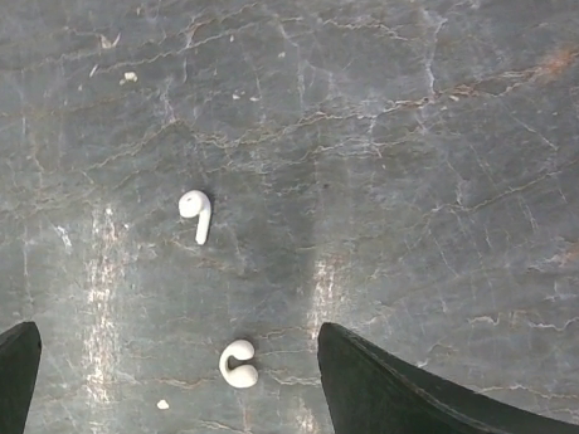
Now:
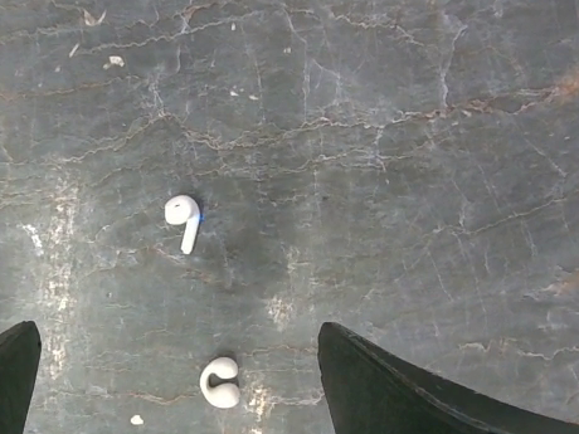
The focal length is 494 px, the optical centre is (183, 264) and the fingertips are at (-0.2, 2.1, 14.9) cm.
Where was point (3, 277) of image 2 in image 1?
[38, 275]
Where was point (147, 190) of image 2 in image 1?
[163, 189]
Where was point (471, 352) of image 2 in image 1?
[481, 326]
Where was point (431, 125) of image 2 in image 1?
[420, 111]
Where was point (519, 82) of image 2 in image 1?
[502, 65]
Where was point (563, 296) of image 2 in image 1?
[568, 266]
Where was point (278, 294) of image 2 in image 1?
[288, 278]
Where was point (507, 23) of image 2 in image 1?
[485, 13]
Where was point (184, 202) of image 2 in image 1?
[195, 196]
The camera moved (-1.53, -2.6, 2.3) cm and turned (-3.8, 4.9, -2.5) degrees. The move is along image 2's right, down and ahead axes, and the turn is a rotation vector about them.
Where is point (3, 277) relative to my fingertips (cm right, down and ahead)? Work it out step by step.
In image 1: (38, 275)
Lens distortion: small
Without the rotation = (38, 275) rotated by (3.8, -4.9, 2.5) degrees = (-9, 235)
Parallax in y = 235 − 277 = -42 px
Pixels from centre = 235 − 264 = -29 px
Depth = (focal length × move down − pixels from centre × move ahead) / parallax = (494 × (-2.6) − (-29) × 2.3) / (-42) = (-1284.4 − (-66.7)) / (-42) = -1217.7 / (-42) = 29.0 cm
Right of the camera = (x − centre x) × depth / focal length = (3 − 183) × 29.0 / 494 = -10.6 cm
Down from the camera = (y − centre y) × depth / focal length = (277 − 264) × 29.0 / 494 = 0.8 cm
Offset = (right, down, depth) − fingertips = (-10.6, 0.8, 29.0) − (-0.2, 2.1, 14.9) = (-10.4, -1.3, 14.1) cm
Between the fingers? no
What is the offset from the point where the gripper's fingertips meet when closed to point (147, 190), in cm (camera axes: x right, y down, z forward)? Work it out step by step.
In image 1: (163, 189)
Lens distortion: small
Without the rotation = (163, 189) rotated by (3.8, -4.9, 2.5) degrees = (124, 153)
Parallax in y = 153 − 190 = -37 px
Pixels from centre = 153 − 264 = -111 px
Depth = (focal length × move down − pixels from centre × move ahead) / parallax = (494 × (-2.6) − (-111) × 2.3) / (-37) = (-1284.4 − (-255.3)) / (-37) = -1029.1 / (-37) = 27.8 cm
Right of the camera = (x − centre x) × depth / focal length = (147 − 183) × 27.8 / 494 = -2.0 cm
Down from the camera = (y − centre y) × depth / focal length = (190 − 264) × 27.8 / 494 = -4.2 cm
Offset = (right, down, depth) − fingertips = (-2.0, -4.2, 27.8) − (-0.2, 2.1, 14.9) = (-1.8, -6.3, 12.9) cm
Between the fingers? no
